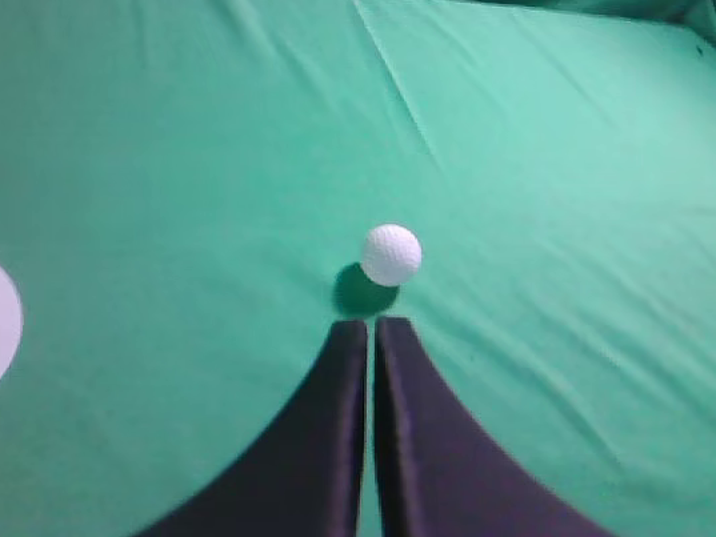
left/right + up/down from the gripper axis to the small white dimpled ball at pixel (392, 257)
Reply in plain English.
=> It's 1.4 cm to the right and 10.6 cm down in the gripper's frame.
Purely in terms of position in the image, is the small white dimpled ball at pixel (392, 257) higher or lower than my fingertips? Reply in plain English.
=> In the image, the small white dimpled ball at pixel (392, 257) appears higher than the fingertips.
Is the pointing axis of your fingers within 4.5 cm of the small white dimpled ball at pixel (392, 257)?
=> No.
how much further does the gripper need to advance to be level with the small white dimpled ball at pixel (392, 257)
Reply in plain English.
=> Estimated 25.9 cm.
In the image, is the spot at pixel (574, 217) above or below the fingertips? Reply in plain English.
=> In the image, the spot at pixel (574, 217) is above the fingertips.
